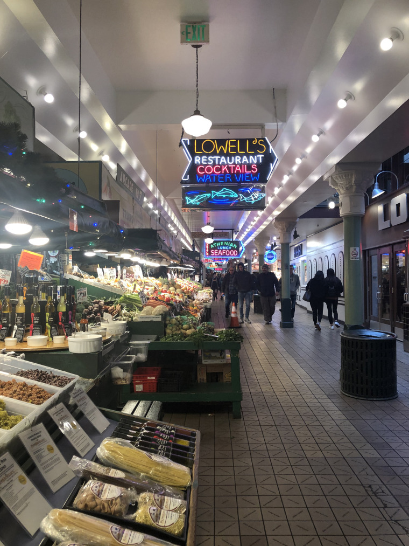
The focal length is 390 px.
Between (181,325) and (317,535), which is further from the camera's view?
(181,325)

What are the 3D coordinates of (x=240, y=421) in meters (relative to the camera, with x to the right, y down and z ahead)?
(0.42, 1.75, 4.64)

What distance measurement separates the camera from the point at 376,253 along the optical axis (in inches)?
444

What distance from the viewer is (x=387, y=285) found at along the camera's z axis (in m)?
10.6

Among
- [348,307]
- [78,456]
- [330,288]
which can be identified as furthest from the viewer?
[330,288]

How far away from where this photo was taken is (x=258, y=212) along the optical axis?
14.4 meters

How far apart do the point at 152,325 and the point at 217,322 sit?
29.4 feet

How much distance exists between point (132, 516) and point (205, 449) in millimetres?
2372

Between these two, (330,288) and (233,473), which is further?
(330,288)

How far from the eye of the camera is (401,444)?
3.91 m

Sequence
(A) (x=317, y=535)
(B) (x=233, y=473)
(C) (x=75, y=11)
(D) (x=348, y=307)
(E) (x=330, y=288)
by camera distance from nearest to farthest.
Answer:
(A) (x=317, y=535)
(B) (x=233, y=473)
(C) (x=75, y=11)
(D) (x=348, y=307)
(E) (x=330, y=288)

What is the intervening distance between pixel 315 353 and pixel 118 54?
6.58 metres

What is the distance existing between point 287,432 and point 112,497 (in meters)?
2.96

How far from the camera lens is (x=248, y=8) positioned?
4.36 m

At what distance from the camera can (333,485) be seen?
315 cm

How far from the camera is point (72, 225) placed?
107 inches

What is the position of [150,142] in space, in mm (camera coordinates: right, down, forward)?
(-1304, -3140, 9430)

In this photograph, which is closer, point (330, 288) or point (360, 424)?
point (360, 424)

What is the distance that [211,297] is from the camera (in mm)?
12578

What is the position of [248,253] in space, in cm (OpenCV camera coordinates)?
(371, -168, 3306)

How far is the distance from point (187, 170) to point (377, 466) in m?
4.40

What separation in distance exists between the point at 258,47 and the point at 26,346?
459cm

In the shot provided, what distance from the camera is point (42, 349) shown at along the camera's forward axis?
316 cm
